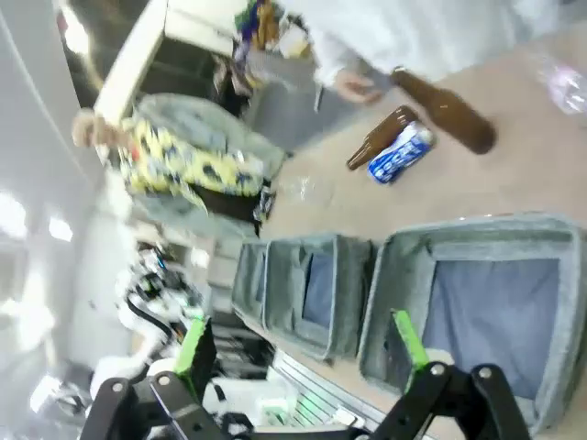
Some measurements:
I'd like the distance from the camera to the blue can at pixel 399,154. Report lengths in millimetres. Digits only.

553

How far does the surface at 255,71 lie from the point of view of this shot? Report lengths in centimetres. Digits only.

241.2

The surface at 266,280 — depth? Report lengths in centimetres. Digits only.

77.9

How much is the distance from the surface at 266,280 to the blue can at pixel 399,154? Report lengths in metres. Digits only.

0.424

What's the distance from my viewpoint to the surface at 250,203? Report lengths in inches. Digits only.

52.7

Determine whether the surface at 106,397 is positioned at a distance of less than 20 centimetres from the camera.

Yep

